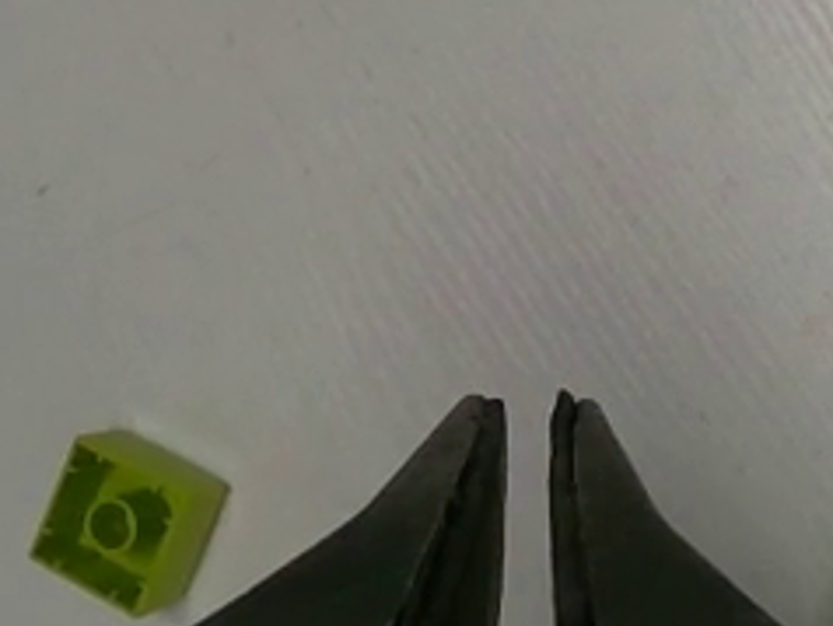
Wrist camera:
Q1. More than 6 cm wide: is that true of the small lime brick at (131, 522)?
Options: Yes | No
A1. No

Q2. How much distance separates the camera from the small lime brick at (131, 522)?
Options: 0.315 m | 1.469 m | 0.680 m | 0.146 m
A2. 0.315 m

